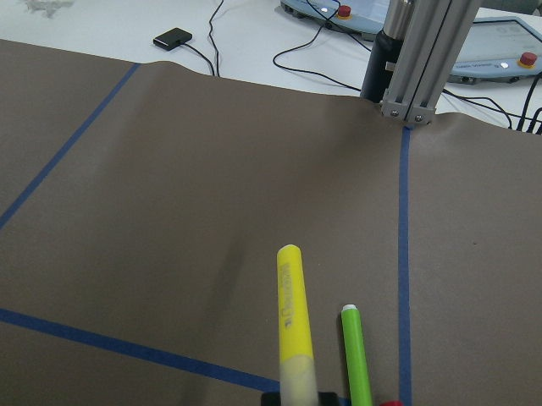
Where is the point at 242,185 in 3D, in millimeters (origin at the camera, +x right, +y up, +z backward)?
(-32, 21, -442)

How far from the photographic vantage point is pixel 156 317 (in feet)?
1.11

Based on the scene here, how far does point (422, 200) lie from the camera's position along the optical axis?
44.4 cm

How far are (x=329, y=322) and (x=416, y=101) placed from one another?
320mm

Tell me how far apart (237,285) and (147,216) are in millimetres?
124

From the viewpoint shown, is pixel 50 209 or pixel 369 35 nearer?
pixel 50 209

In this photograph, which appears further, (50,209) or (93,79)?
(93,79)

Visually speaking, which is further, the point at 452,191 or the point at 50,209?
the point at 452,191

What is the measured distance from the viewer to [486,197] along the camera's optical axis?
45.2cm

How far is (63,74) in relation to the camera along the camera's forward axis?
0.56 m

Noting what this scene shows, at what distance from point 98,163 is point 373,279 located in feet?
1.08

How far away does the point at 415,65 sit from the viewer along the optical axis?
1.560 ft

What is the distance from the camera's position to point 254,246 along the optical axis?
1.280ft

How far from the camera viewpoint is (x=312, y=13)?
91.2 cm

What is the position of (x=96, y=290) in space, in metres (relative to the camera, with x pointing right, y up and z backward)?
(-0.156, -0.077, -0.351)

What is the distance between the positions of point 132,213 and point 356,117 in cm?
31.6

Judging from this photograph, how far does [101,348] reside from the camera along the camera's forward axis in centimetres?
31.8

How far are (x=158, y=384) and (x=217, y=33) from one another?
30.76 inches

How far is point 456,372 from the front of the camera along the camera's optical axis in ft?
1.06

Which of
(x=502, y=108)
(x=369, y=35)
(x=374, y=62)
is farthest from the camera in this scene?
(x=369, y=35)

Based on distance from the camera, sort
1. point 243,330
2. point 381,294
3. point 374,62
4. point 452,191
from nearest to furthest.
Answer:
point 243,330 < point 381,294 < point 452,191 < point 374,62

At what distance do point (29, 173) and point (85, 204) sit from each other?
84 millimetres

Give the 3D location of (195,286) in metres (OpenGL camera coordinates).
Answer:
(-0.069, -0.075, -0.359)
